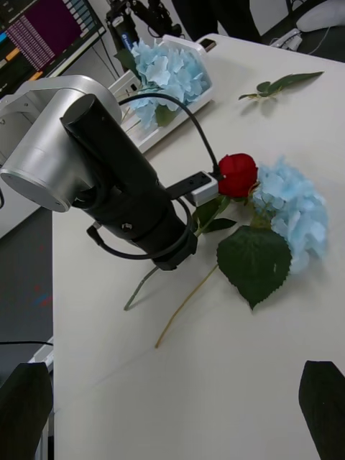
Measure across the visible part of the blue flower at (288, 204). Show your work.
True size ≈ 13.0 cm
Endpoints: (266, 166), (320, 257)
Apparent size = √((320 − 266)² + (257 − 166)²) = 106 px
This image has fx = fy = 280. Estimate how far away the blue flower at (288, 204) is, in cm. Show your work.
Depth = focal length × true size ÷ apparent size = 280 × 13.0 ÷ 106 = 34.3 cm
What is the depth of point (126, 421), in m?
0.358
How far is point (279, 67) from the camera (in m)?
0.612
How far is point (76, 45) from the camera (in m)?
1.873
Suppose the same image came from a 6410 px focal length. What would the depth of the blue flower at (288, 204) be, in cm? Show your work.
Depth = focal length × true size ÷ apparent size = 6410 × 13.0 ÷ 106 = 786.1 cm
